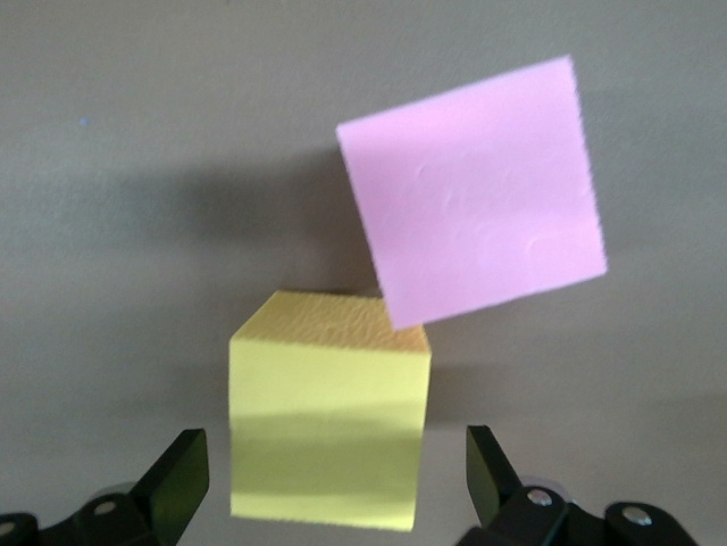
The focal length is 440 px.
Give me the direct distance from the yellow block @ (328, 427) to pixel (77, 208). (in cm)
13.7 cm.
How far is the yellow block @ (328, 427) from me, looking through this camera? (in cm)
13.4 cm.
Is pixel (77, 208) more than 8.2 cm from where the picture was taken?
Yes.
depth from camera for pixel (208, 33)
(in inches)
6.4 in.
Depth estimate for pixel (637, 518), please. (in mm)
94 mm.
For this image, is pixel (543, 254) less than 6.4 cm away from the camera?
No.
